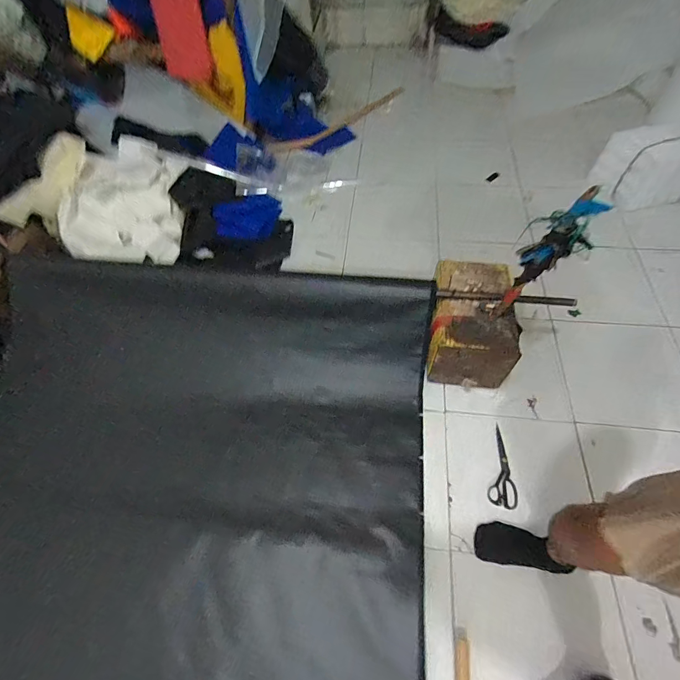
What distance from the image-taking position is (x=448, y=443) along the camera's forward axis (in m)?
1.185

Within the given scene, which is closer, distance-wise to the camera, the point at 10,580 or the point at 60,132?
the point at 10,580

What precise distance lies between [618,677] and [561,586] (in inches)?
6.98

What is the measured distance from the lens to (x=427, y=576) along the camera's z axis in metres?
0.996

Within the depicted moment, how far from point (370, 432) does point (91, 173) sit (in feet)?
5.064

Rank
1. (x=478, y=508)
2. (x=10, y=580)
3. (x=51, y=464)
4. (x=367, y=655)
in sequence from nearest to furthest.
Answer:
(x=367, y=655), (x=478, y=508), (x=10, y=580), (x=51, y=464)

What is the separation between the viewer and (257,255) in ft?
5.541

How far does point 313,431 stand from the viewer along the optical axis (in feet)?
3.884

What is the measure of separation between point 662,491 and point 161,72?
225.0 centimetres

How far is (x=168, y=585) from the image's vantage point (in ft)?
3.326

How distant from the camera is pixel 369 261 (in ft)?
5.535

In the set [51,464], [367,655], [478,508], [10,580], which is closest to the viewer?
[367,655]

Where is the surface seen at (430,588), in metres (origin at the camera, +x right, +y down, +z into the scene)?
(0.233, 0.641, 0.983)

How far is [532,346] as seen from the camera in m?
1.386

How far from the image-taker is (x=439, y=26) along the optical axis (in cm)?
225.4

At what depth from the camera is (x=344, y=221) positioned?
179.9 centimetres

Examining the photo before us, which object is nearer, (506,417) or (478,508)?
(478,508)

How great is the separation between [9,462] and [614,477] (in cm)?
196.8

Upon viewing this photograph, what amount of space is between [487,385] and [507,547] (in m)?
0.475

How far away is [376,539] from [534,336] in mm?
902

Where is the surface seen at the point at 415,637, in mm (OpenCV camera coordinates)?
(184, 732, 937)

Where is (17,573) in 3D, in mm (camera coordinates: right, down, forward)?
(-1046, 758, 1215)

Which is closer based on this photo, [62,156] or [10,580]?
[10,580]
